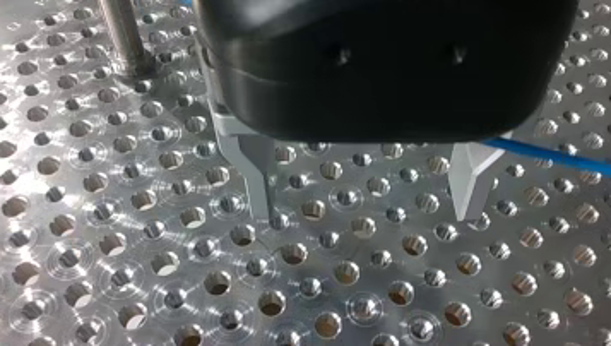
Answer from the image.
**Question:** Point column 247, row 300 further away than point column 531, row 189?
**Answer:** No.

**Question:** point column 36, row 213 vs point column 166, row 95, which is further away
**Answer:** Point column 166, row 95, by depth.

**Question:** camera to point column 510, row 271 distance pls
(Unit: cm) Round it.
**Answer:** 19 cm, roughly.

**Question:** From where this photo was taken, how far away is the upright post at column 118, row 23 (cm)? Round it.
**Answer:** 21 cm from the camera.

